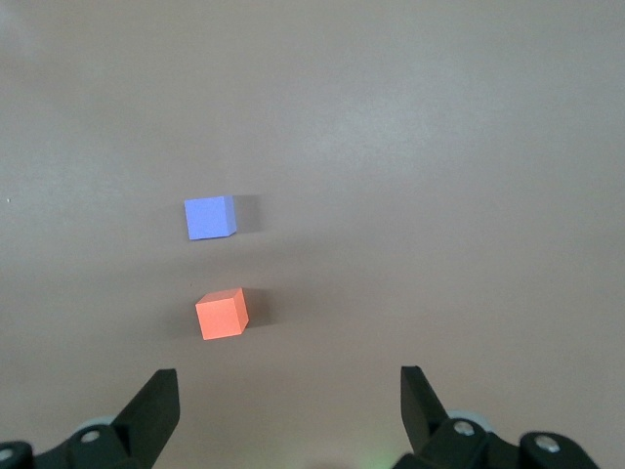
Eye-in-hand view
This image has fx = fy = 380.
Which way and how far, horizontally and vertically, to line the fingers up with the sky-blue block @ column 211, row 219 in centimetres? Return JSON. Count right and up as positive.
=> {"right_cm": -14.2, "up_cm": 3.7}
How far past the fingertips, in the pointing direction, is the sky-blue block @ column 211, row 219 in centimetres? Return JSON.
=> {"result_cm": 41.6}
